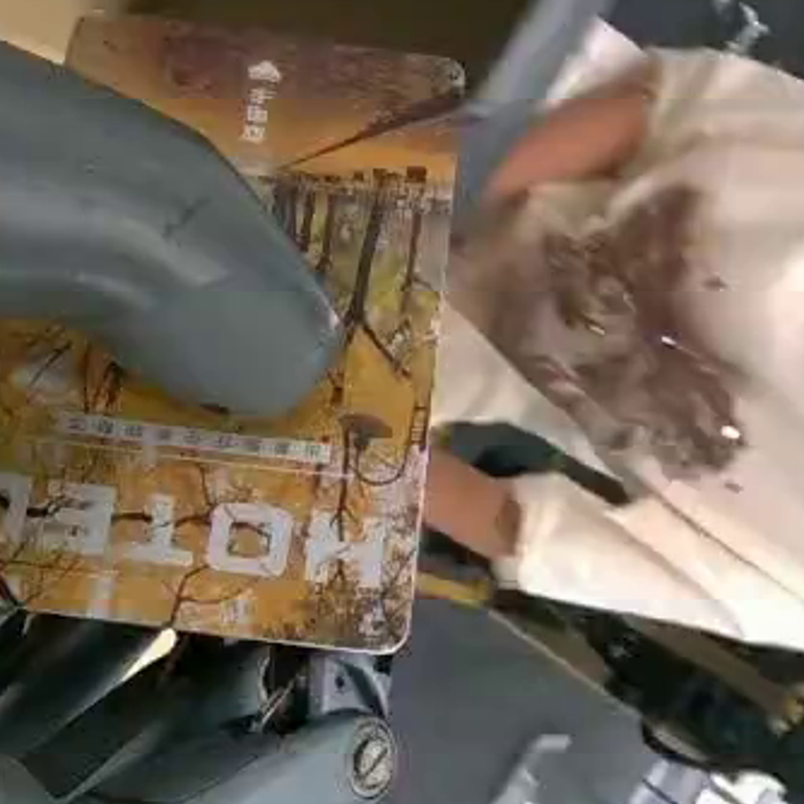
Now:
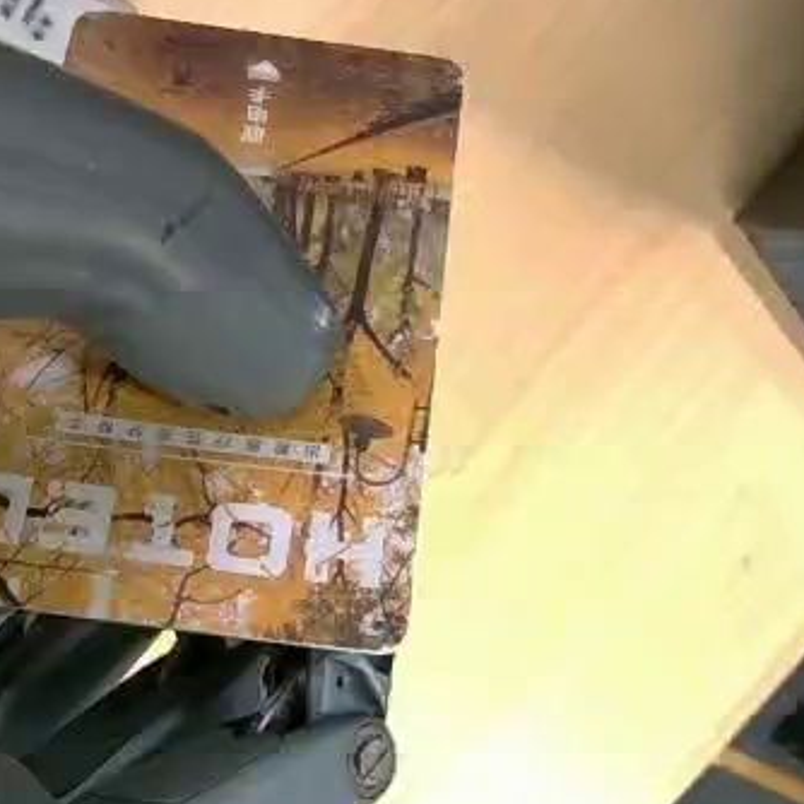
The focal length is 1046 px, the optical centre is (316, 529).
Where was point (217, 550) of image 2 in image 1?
moved
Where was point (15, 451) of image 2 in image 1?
moved
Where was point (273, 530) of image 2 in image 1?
moved
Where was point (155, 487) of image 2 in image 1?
moved
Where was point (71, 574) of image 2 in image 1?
moved
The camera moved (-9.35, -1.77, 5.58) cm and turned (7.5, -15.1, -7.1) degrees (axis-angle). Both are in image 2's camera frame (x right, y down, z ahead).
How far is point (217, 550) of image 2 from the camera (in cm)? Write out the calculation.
Same point in image 1: it moved, so can't triangulate
Depth ~ 11.7 cm
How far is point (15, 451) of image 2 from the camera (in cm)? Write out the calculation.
Same point in image 1: it moved, so can't triangulate
Depth ~ 11.9 cm
